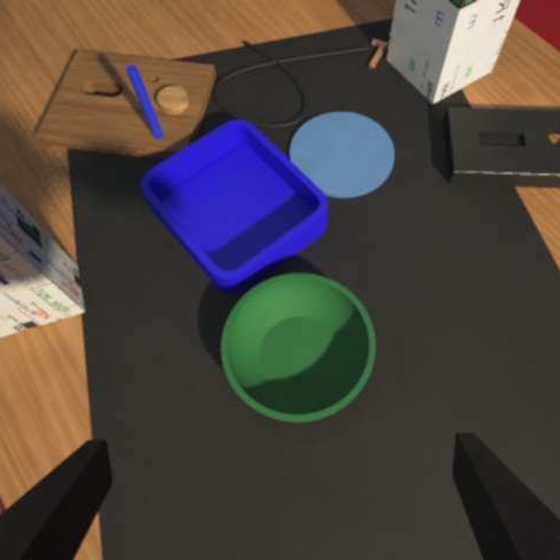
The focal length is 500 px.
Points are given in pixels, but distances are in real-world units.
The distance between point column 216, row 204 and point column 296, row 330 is 12.4 cm.
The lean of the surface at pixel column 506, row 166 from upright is 90 degrees.
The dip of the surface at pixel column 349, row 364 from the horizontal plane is 41 degrees.
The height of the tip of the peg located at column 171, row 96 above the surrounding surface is 0.7 cm.
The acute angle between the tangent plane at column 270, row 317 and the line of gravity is 52 degrees.
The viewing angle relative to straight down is 26 degrees.
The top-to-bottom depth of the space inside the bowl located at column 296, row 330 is 2.5 cm.
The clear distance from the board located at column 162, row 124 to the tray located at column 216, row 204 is 0.8 cm.
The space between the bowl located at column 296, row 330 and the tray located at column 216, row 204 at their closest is 1.4 cm.
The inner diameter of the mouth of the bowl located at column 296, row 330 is 9.1 cm.
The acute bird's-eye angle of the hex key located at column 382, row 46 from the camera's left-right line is 63 degrees.
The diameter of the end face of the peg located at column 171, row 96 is 2.5 cm.
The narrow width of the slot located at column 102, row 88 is 1.7 cm.
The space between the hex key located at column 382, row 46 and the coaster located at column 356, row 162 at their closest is 6.0 cm.
